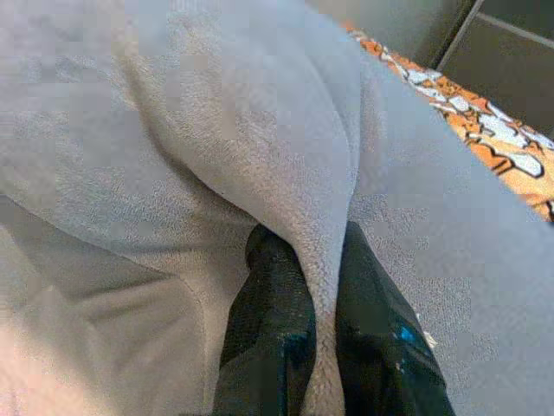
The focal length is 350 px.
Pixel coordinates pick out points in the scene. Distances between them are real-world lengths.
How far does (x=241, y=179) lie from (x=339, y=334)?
0.120 ft

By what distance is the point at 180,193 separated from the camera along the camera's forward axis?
4.05 inches

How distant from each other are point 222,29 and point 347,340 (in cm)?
9.2

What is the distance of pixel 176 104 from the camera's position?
96 mm

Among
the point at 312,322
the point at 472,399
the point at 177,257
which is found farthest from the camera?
the point at 177,257

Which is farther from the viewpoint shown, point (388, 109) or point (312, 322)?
point (388, 109)

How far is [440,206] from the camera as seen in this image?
0.369 feet

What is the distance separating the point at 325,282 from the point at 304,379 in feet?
0.057

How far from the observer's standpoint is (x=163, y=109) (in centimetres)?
10.0

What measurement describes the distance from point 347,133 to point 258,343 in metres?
0.062

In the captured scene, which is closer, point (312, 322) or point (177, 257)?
point (312, 322)

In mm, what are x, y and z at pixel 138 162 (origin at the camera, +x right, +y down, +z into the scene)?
(-41, -14, 105)

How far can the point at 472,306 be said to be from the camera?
9.6cm

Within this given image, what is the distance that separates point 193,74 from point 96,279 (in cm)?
7.6

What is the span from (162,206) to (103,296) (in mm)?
45

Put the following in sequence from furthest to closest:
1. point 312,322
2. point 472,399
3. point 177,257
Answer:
point 177,257, point 472,399, point 312,322

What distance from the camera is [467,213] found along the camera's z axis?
0.111 meters

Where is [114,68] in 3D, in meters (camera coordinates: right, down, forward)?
(-0.054, -0.047, 0.116)

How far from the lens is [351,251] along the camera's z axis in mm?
70

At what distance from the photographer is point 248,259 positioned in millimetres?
74

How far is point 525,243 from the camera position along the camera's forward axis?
0.105m

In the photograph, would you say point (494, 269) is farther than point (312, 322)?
Yes

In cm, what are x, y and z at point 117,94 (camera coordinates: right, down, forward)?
(-5.1, -3.7, 11.2)
